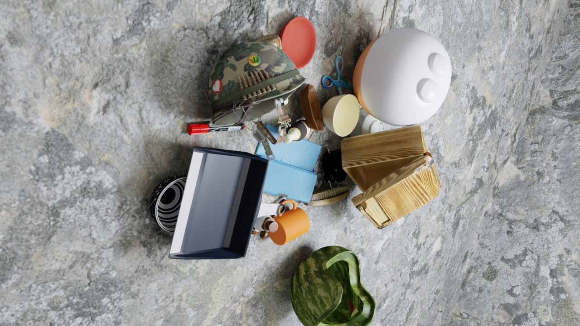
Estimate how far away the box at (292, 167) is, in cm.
111.2
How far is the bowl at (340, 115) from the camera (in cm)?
117.3
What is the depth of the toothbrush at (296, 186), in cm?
117.7
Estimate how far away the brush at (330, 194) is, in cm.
126.5
